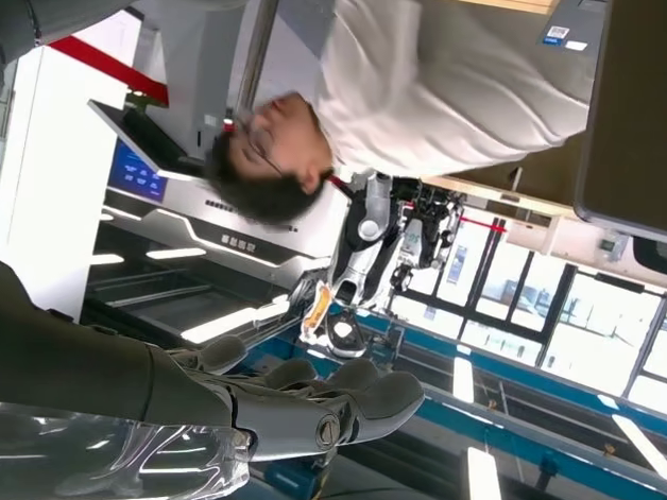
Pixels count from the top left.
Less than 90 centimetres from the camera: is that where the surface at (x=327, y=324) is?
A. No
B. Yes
A
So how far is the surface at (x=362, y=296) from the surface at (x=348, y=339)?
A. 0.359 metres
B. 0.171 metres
A
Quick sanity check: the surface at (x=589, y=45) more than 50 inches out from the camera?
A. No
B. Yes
A
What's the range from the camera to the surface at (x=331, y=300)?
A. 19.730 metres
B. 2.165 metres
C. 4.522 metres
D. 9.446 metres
B
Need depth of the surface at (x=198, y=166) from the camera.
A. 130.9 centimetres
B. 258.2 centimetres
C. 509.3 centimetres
A
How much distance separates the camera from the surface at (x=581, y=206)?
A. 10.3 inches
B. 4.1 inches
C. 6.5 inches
C
